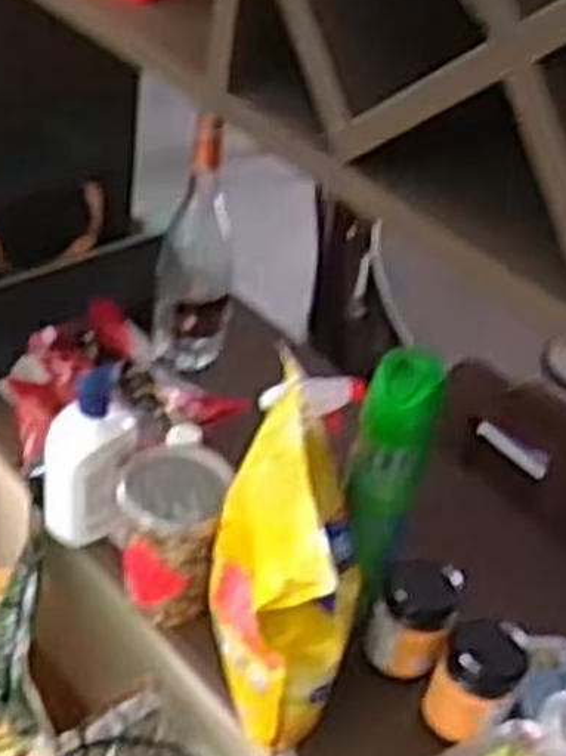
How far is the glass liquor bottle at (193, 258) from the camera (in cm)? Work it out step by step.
Endpoints: (206, 113), (188, 373)
Physical size: about 27.9 cm
Size in pixels = sqrt((206 - 188)^2 + (373 - 113)^2) = 261 px
Focal length: about 1140 px
Depth = focal length * physical size / size in pixels = 1140 * 27.9 / 261 = 121.9 cm
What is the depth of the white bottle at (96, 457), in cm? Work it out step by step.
Endpoints: (116, 368), (62, 544)
Physical size: about 17.1 cm
Size in pixels = sqrt((116 - 62)^2 + (544 - 368)^2) = 184 px
Depth = focal length * physical size / size in pixels = 1140 * 17.1 / 184 = 105.9 cm
